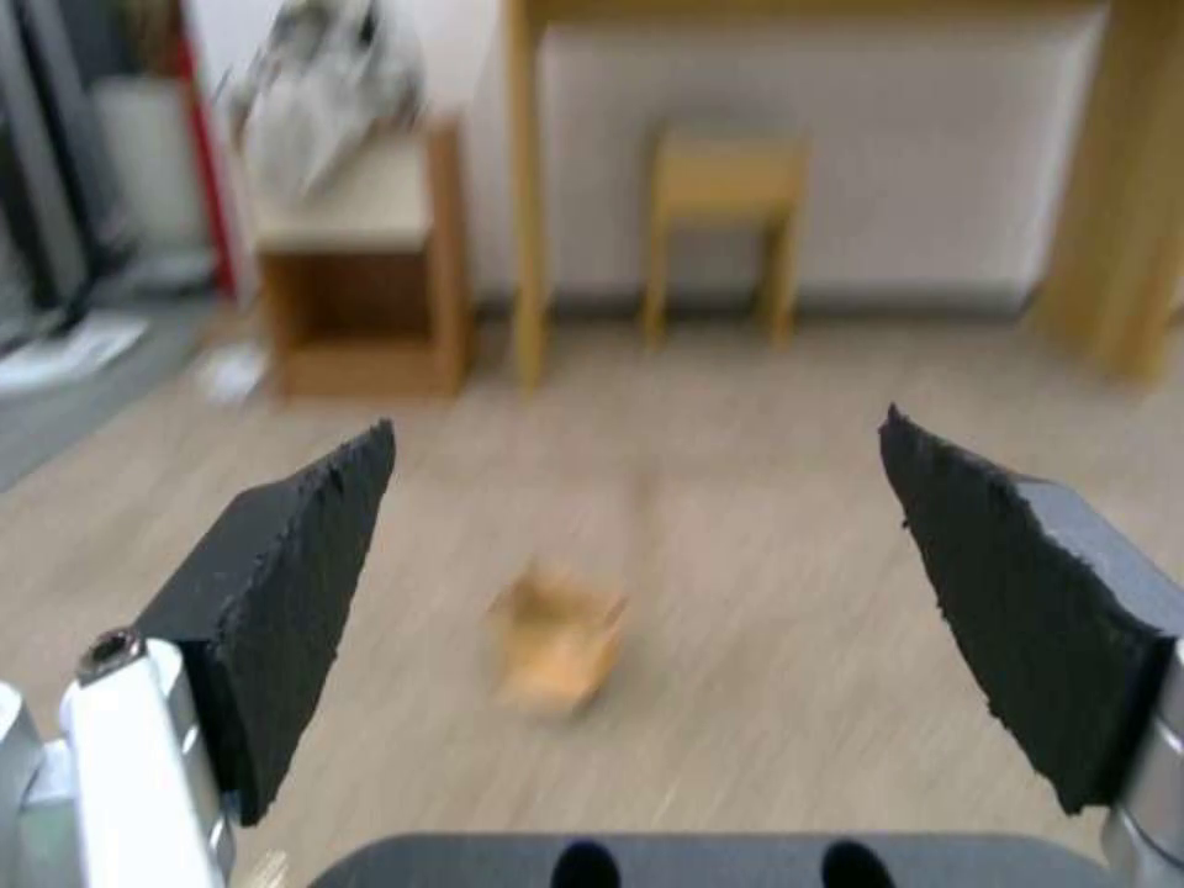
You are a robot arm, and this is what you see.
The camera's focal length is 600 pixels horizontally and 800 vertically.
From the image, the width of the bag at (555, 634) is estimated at 15.4 cm.
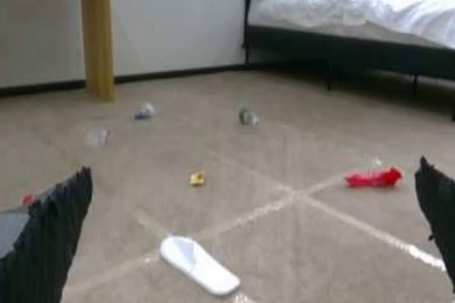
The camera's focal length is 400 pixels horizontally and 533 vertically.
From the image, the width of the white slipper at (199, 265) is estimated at 9.4 cm.
